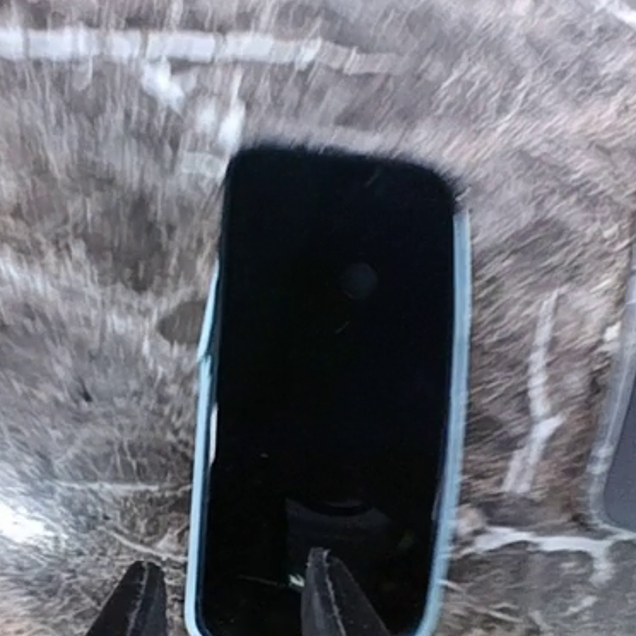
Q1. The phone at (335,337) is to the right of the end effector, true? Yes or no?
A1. Yes

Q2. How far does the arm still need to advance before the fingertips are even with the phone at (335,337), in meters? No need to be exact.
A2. 0.08 m

